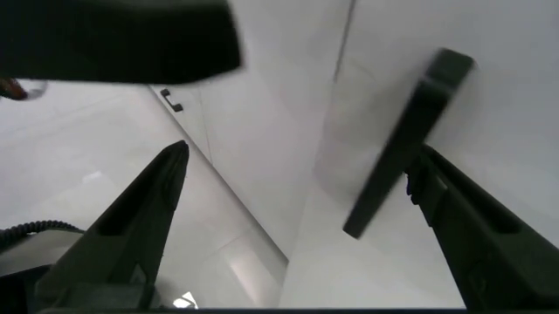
(1) The point at x=557, y=273 or the point at x=457, y=145, which one's closer?
Solution: point at x=557, y=273
(2) The point at x=191, y=230 or the point at x=555, y=75, which one's closer?
Solution: point at x=555, y=75
(3) The point at x=499, y=97 or the point at x=132, y=245, which one's closer?
Solution: point at x=132, y=245
(4) Report the point-to-point distance between the point at x=196, y=186 and the point at x=499, y=97. Report lengths in mm.
Solution: 788
(5) how far the point at x=457, y=145 from the point at x=132, y=245
Report lengths in mm.
Solution: 201
(6) Depth to the point at x=196, y=186, please. Report lengths in mm.
Solution: 849
(7) Could you tell me how far apart the point at x=191, y=230 and the point at x=557, y=273 really are? Report lengths in mm.
Solution: 777
